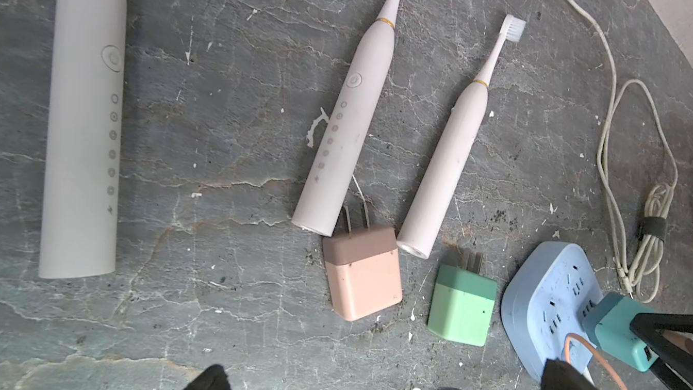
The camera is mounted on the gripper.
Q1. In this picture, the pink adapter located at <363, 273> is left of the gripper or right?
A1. Left.

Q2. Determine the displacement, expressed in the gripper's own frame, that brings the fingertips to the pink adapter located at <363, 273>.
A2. Left 1.5 cm; down 4.1 cm; forward 9.7 cm.

